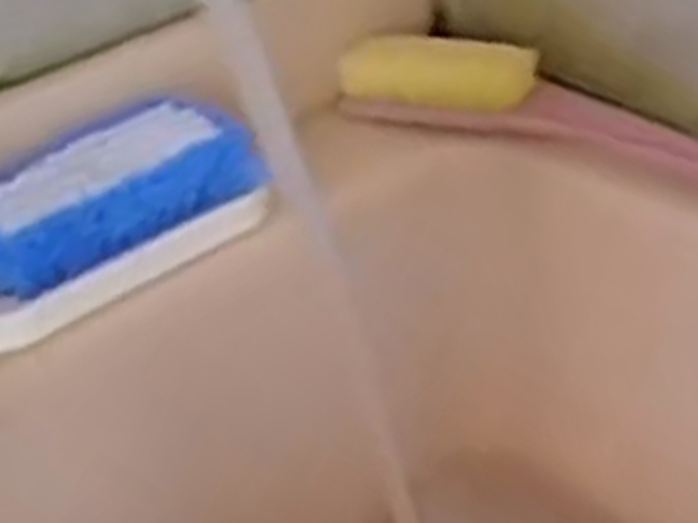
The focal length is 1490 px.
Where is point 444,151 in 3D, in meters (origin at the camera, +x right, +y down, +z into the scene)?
(0.043, -0.050, 0.676)

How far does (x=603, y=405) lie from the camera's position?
0.666 m

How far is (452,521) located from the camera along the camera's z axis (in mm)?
639

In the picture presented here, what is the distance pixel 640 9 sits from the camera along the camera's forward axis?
65.2 cm

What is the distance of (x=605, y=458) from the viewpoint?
2.206 ft

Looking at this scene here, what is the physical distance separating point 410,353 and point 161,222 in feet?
0.511

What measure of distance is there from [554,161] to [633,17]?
7.5 cm

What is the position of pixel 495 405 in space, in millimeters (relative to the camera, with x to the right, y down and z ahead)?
(68, 67, 693)

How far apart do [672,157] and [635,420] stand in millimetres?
120

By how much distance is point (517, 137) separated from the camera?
2.194 feet

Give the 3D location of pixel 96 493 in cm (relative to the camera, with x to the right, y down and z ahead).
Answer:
(-9.6, 8.9, 59.3)

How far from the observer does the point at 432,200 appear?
0.672m

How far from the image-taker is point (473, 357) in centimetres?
68.6

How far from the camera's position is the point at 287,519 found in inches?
24.19

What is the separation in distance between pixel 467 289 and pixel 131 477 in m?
0.172

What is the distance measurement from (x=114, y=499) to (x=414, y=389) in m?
0.160

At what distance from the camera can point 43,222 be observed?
560mm

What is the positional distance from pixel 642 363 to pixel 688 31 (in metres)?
0.147
